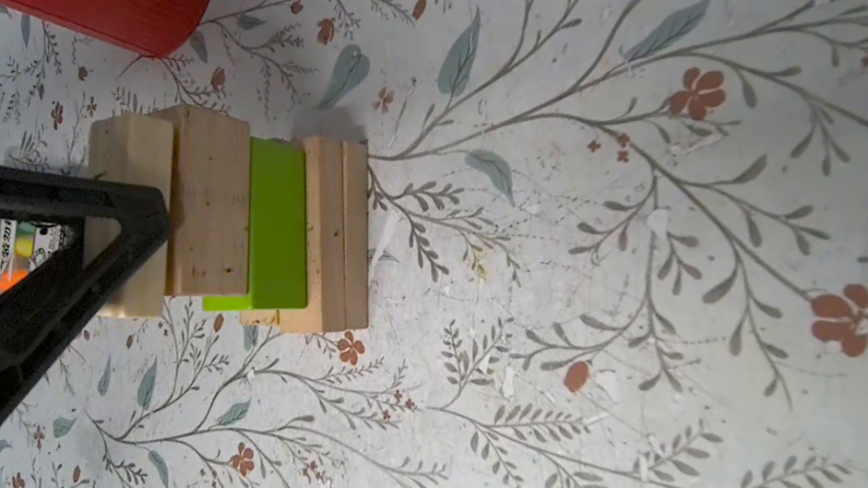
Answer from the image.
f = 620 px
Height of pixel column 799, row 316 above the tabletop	0 millimeters
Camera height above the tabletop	211 millimeters
